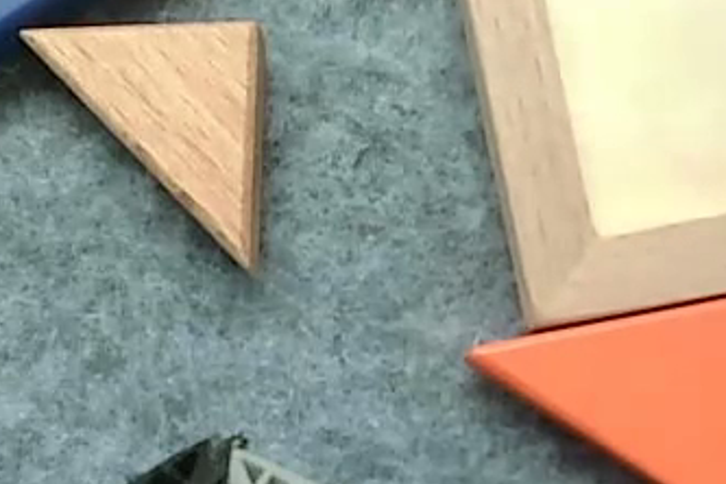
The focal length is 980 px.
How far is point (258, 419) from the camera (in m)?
0.137
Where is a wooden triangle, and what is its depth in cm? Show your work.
Location: (173, 88)
Endpoints: (136, 153), (261, 32)
Size in the image = sqrt((261 - 136)**2 + (153 - 32)**2) = 174 px
True size ~ 2.4 cm
Distance from the camera = focal length * true size / size in the image = 980 * 2.4 / 174 = 13.5 cm
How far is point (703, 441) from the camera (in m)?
0.119
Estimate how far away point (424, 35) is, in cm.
13.8
